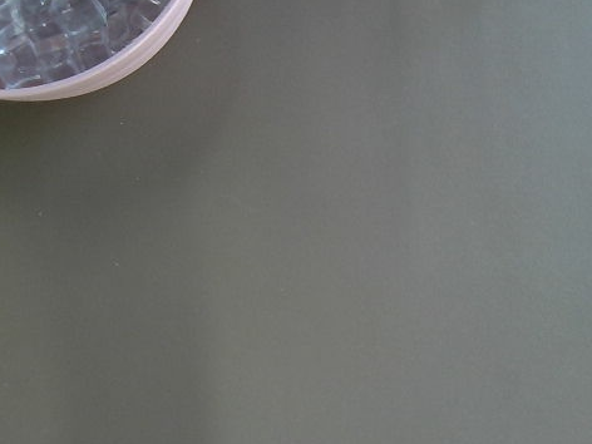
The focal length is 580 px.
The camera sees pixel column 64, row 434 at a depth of 13.9 in.
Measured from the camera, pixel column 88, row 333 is 14.0 in away.
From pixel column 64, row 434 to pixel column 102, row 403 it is 1.2 in.
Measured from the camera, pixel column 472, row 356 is 14.1 in away.
